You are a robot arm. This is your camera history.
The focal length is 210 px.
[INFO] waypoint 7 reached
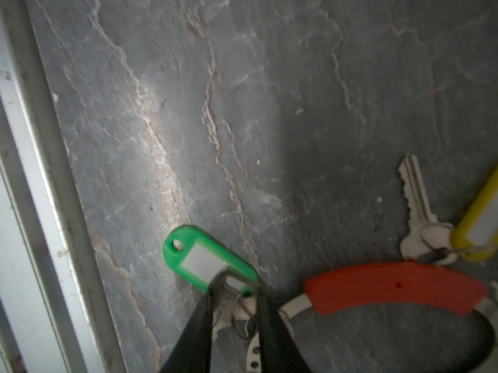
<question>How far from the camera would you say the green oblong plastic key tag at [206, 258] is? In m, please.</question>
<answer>About 0.096 meters</answer>
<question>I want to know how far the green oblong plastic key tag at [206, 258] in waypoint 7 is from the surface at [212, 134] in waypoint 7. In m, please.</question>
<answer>About 0.053 meters</answer>
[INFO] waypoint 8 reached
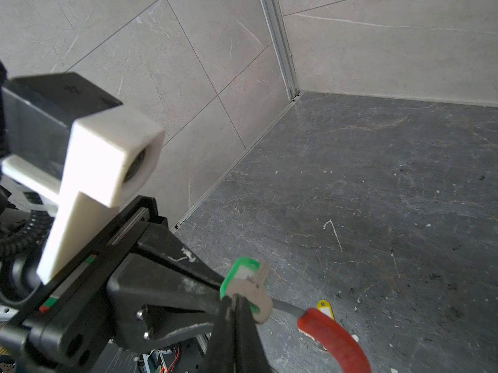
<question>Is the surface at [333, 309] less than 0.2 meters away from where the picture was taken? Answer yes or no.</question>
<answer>No</answer>
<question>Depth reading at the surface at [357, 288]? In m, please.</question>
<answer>About 0.363 meters</answer>
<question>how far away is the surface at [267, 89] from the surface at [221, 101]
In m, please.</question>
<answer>About 0.200 meters</answer>
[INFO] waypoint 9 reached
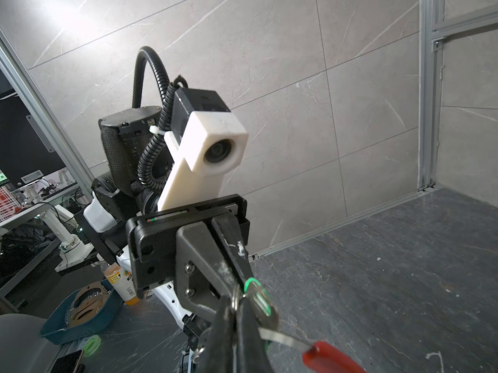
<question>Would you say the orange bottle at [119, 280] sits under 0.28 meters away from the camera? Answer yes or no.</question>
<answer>No</answer>
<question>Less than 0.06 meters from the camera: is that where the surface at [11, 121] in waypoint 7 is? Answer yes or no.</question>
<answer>No</answer>
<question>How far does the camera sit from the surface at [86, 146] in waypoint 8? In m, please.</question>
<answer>About 0.067 meters</answer>
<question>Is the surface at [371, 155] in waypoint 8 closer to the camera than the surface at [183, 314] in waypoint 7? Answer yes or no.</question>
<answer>No</answer>
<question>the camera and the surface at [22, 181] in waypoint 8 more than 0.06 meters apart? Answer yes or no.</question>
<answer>Yes</answer>
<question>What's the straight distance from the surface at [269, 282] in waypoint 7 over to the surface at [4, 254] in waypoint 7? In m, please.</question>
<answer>About 0.125 meters</answer>
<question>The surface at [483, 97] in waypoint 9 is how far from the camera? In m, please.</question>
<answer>About 0.559 meters</answer>
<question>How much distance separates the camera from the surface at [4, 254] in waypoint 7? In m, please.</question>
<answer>About 0.091 meters</answer>
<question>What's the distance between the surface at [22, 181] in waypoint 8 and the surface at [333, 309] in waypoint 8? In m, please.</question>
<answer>About 0.412 meters</answer>
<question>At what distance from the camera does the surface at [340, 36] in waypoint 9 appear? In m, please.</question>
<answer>About 0.579 meters</answer>
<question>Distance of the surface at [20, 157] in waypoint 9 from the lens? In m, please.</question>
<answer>About 0.589 meters</answer>
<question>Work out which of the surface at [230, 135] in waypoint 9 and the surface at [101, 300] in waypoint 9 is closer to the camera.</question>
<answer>The surface at [230, 135] in waypoint 9</answer>
